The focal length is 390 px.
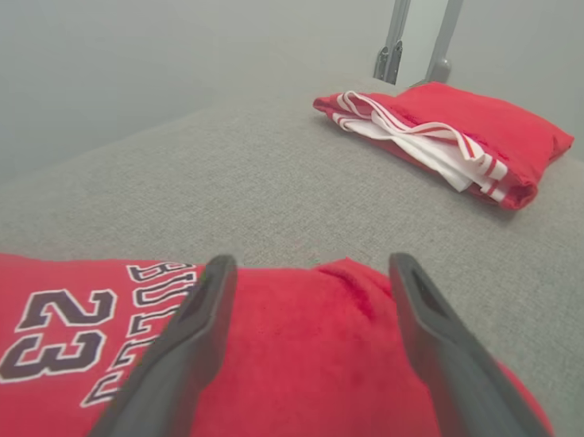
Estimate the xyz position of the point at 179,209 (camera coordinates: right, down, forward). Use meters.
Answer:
(-0.070, -0.005, 0.250)

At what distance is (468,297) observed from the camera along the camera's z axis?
217mm

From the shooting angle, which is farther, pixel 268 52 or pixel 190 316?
pixel 268 52

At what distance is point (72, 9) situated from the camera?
19.01 inches

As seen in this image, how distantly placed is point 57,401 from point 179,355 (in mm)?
63

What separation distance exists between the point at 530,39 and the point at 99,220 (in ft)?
2.703

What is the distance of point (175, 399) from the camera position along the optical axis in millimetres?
68

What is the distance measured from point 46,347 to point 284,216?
0.502 ft

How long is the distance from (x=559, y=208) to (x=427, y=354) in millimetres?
289

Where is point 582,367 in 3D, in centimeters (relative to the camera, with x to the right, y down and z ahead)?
(15.7, 8.1, 19.3)

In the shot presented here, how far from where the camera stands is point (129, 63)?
56.6 centimetres

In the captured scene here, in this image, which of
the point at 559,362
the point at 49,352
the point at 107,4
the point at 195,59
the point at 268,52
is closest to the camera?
the point at 49,352

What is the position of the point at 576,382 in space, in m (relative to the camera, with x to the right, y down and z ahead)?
(0.148, 0.086, 0.186)

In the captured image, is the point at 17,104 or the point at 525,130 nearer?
the point at 525,130

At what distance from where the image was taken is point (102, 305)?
0.138 m

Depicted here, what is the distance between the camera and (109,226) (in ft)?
0.771

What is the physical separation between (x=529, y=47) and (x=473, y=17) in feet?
0.435

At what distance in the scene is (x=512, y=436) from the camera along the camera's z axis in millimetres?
54

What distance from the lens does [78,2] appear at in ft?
1.585

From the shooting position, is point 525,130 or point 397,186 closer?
point 397,186

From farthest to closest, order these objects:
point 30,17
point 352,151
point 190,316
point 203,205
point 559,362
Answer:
point 30,17 → point 352,151 → point 203,205 → point 559,362 → point 190,316

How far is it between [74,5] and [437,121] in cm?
44.5

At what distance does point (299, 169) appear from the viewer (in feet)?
0.972
